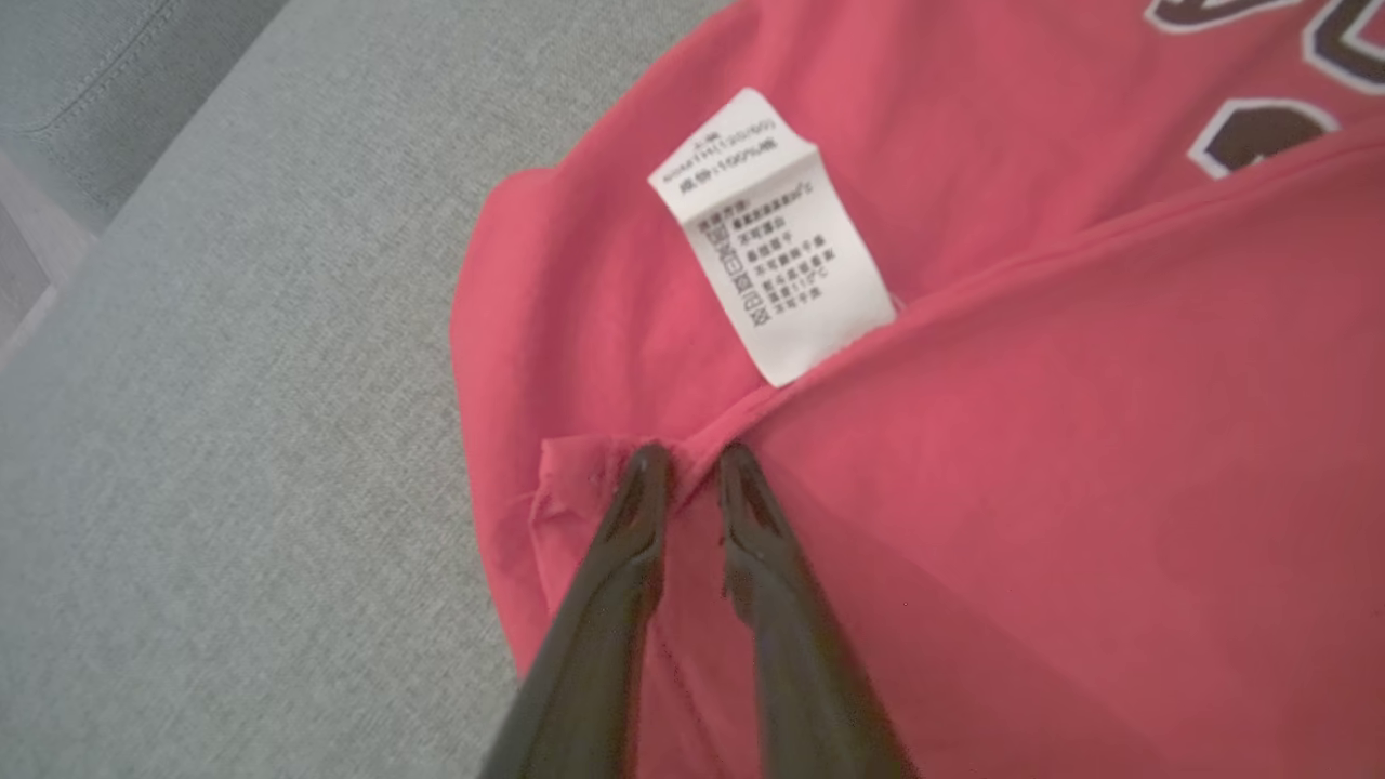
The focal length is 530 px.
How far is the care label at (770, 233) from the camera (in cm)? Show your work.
True span ≈ 2.7 cm
Edges: (704, 272), (837, 196)
Apparent span = √((837 - 704)² + (272 - 196)²) = 153 px
Distance from the camera = focal length × true span / apparent span = 530 × 2.7 / 153 = 9.4 cm
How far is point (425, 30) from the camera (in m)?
0.155
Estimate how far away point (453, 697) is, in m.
0.110
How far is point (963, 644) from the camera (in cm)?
9.3
